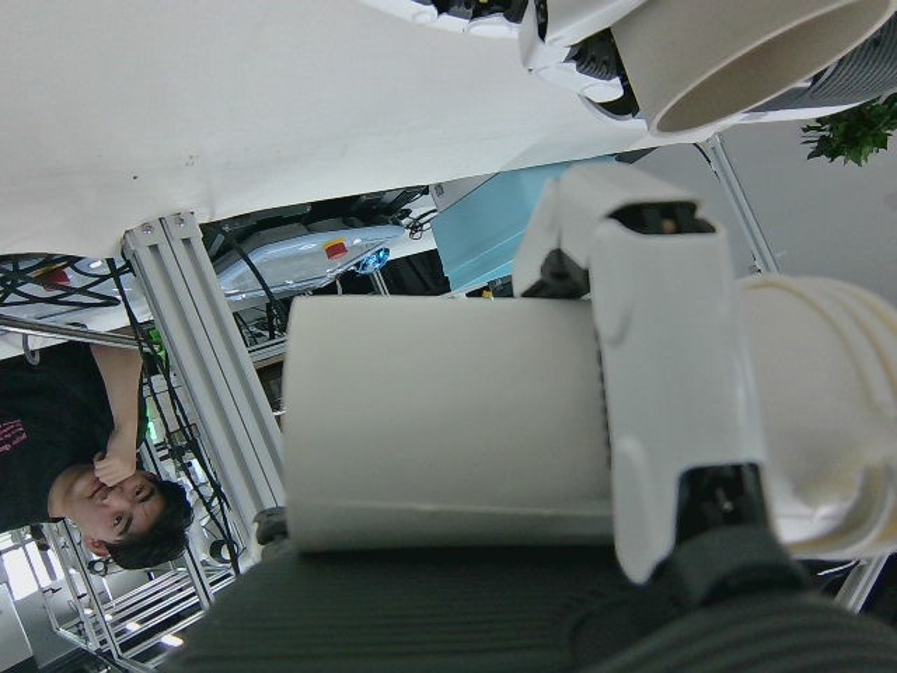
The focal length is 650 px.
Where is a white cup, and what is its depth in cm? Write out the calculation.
Location: (433, 436)
Edges: (440, 298), (448, 545)
Size in the image = sqrt((448 - 440)**2 + (545 - 298)**2) = 247 px
True size ~ 4.1 cm
Depth = focal length * true size / size in the image = 650 * 4.1 / 247 = 10.8 cm
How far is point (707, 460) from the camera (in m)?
0.08
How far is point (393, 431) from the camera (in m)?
0.10
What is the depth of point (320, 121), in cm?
54.7
